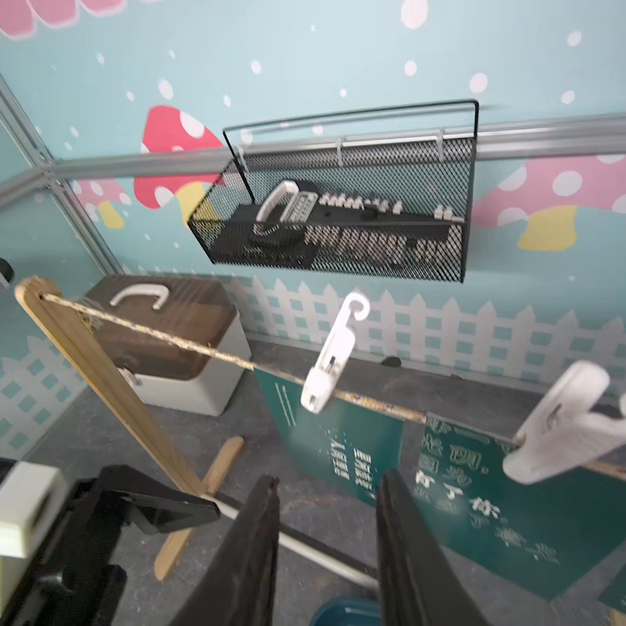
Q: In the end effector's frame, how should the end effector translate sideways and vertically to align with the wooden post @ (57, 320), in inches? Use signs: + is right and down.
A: -9.8, 2.7
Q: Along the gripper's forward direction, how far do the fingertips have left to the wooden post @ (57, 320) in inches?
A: 8.5
